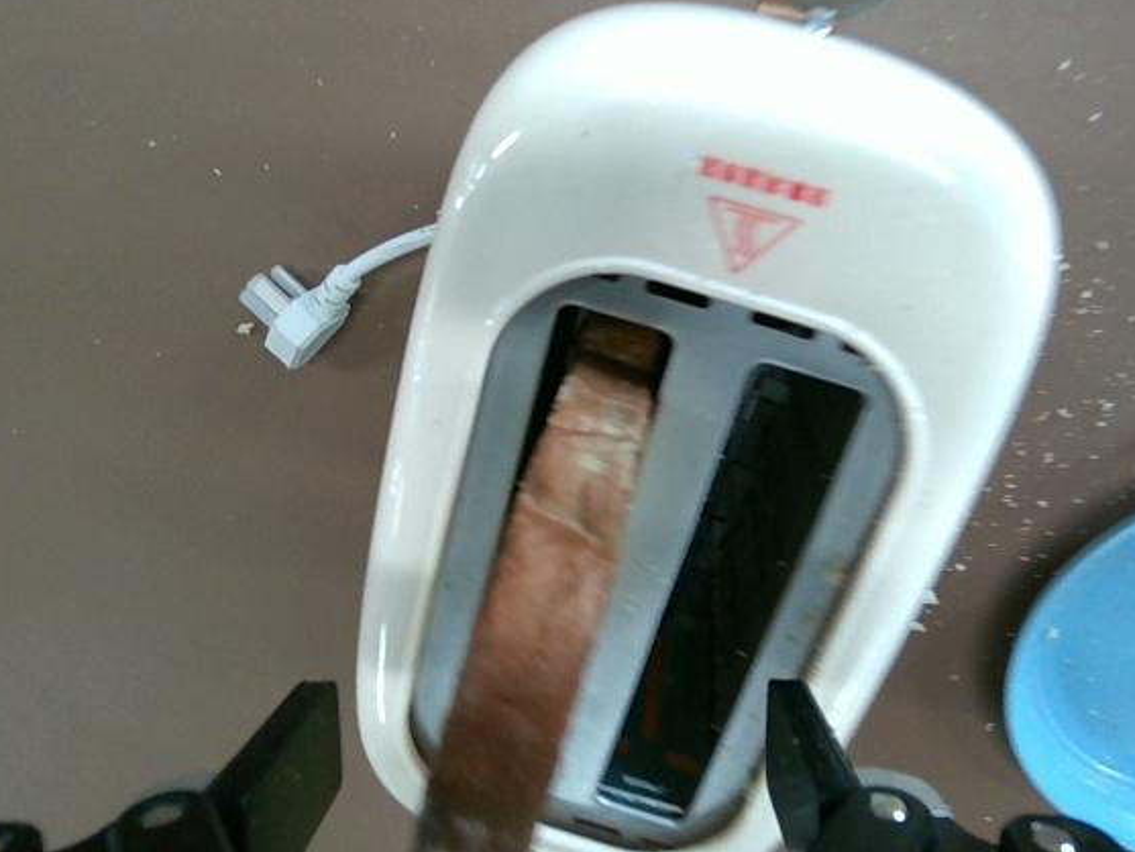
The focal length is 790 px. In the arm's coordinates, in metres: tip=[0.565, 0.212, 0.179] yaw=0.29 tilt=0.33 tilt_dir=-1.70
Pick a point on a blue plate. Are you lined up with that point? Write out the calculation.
Blue plate: pixel (1129, 669)
Where the gripper would land: (639, 386)
Gap right in the picture ≈ 0.219 m
Gap up in the picture ≈ -0.125 m
Picture right, in the arm's axes = (cos(yaw), sin(yaw)) = (cos(0.29), sin(0.29)) = (0.958, 0.286)
Picture up, in the arm's axes = (-sin(yaw), cos(yaw)) = (-0.286, 0.958)
Move = gap right × picture right + gap up × picture up = 0.219 × (0.958, 0.286) + (-0.125) × (-0.286, 0.958) = (0.246, -0.057) m
New position = tip + move = (0.565, 0.212) + (0.246, -0.057) = (0.811, 0.155) m
Distance to move = √(0.246² + (-0.057)²) = 0.253 m
Lined up (within 0.02 m)? 0.253 ≥ 0.02, so no
